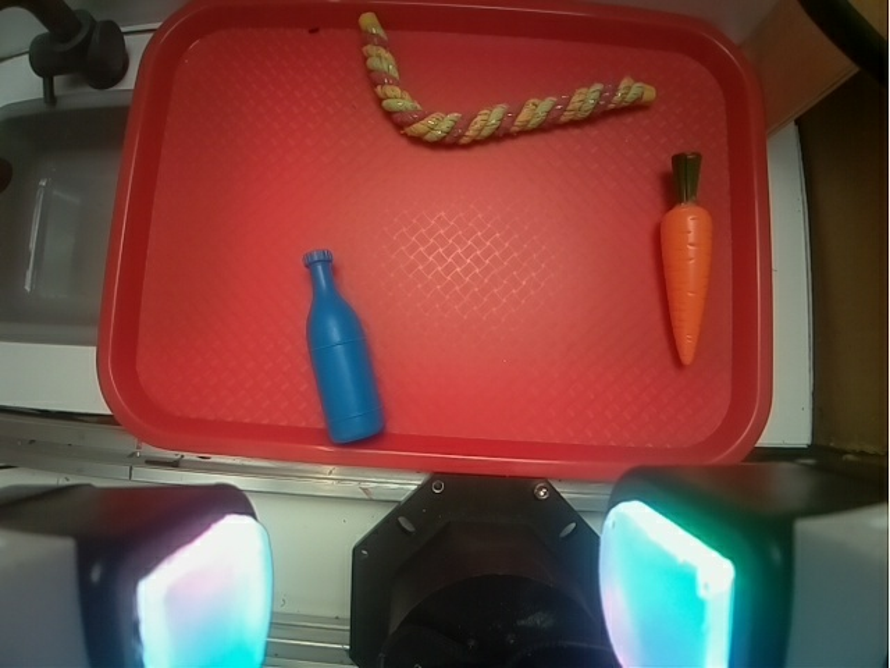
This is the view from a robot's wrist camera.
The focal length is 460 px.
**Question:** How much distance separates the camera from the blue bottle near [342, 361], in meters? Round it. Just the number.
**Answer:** 0.27

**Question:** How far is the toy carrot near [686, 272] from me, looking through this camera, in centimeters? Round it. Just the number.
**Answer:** 28

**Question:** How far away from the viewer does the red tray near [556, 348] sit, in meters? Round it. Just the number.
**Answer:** 0.29

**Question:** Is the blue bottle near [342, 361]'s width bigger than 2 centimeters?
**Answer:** Yes.

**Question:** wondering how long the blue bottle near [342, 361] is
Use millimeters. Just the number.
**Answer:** 121

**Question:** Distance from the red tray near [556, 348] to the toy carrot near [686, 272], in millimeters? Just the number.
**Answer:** 92

